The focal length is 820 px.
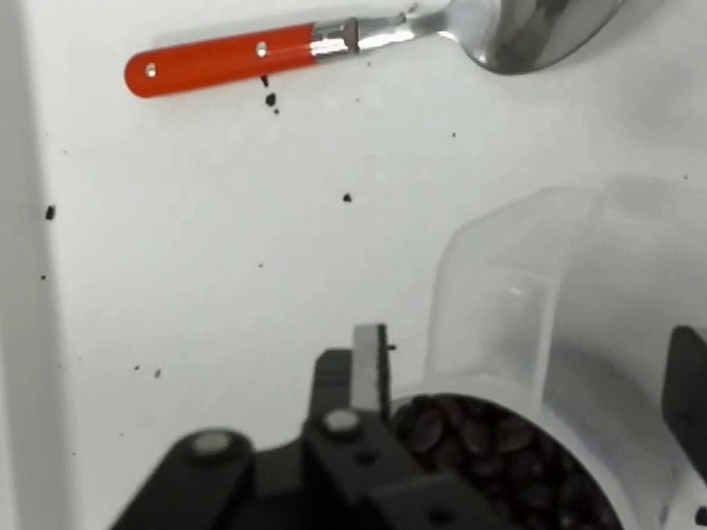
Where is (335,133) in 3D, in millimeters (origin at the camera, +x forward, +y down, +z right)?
(277, -45, -6)

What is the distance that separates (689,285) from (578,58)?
2.84 inches

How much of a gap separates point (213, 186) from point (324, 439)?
199mm

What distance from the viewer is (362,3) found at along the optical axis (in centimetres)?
26.7

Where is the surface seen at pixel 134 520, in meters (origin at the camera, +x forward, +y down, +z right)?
(0.103, 0.032, -0.028)

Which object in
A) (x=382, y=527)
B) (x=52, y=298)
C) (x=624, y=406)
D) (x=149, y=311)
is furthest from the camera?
(x=52, y=298)

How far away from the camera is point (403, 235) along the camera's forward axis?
26.9 cm

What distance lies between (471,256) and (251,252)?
8.7 centimetres

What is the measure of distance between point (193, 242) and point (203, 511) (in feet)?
0.72

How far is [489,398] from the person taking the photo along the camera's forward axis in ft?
0.57

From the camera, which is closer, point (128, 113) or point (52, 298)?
point (128, 113)

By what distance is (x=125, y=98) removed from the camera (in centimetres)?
32.2

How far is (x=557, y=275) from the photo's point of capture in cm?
24.1

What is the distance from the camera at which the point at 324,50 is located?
0.27 m

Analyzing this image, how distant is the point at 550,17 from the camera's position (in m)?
0.22

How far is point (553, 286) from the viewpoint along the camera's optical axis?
242 mm

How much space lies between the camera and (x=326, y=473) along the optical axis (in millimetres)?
115

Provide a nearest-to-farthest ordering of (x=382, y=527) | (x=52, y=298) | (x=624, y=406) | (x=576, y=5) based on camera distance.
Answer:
1. (x=382, y=527)
2. (x=576, y=5)
3. (x=624, y=406)
4. (x=52, y=298)

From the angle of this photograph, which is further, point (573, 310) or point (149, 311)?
point (149, 311)

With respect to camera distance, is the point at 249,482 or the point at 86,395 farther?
the point at 86,395

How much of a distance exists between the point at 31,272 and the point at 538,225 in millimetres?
224

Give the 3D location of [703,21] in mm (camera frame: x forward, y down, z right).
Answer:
(218, -65, 94)

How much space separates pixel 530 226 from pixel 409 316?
0.05 meters
